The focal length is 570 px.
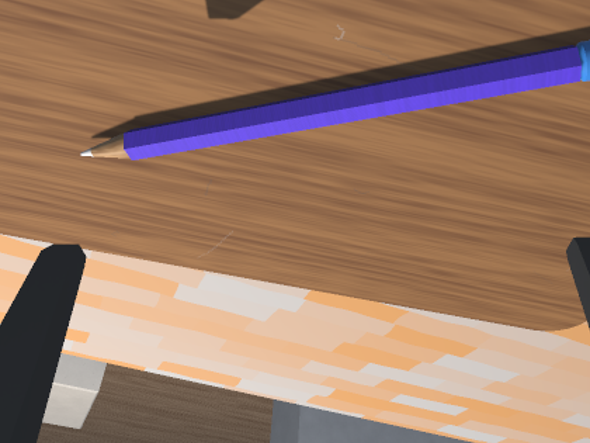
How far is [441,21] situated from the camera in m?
0.110

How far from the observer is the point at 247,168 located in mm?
147

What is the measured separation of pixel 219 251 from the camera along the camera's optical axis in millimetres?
179

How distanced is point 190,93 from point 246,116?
0.014 meters

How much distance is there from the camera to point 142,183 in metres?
0.155

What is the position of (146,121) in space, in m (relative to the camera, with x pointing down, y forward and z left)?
(-0.024, 0.136, 0.036)

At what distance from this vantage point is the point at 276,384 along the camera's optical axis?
0.263m

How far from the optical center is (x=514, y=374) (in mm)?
240

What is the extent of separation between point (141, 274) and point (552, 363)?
16.3 cm

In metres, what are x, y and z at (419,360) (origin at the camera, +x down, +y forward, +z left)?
(0.056, 0.235, -0.050)

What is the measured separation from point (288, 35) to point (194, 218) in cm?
6.9

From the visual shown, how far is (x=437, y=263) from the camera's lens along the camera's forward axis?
0.177 m

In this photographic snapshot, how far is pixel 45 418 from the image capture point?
1652 mm
